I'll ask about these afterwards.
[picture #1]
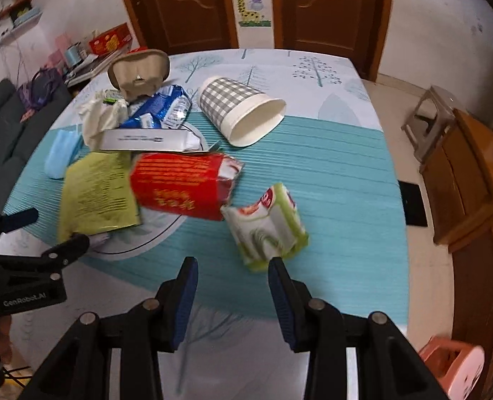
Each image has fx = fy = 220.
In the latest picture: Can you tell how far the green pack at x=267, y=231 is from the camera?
About 16.8 centimeters

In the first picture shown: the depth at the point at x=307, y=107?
About 26.8 centimeters

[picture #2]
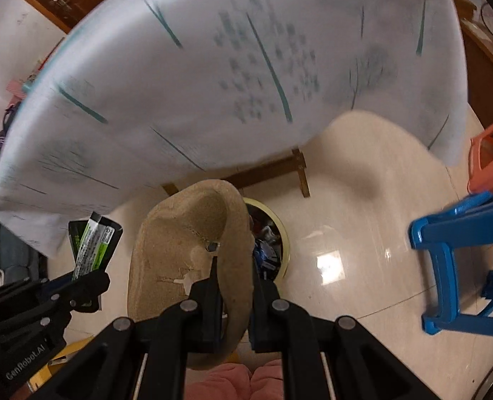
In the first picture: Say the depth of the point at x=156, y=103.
About 26.0 centimeters

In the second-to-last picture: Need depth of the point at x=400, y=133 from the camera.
About 118.4 centimeters

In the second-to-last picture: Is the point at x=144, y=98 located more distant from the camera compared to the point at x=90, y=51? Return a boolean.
False

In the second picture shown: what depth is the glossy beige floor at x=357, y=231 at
About 61.8 centimeters

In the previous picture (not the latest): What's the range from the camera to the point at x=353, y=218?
About 18.6 centimeters

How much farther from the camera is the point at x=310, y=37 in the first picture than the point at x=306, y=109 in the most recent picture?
126.7 centimeters

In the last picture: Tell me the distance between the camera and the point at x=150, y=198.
About 88.5 centimeters

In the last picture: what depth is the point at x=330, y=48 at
About 13.1 centimeters

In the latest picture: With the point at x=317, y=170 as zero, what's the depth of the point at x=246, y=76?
About -56.0 centimeters

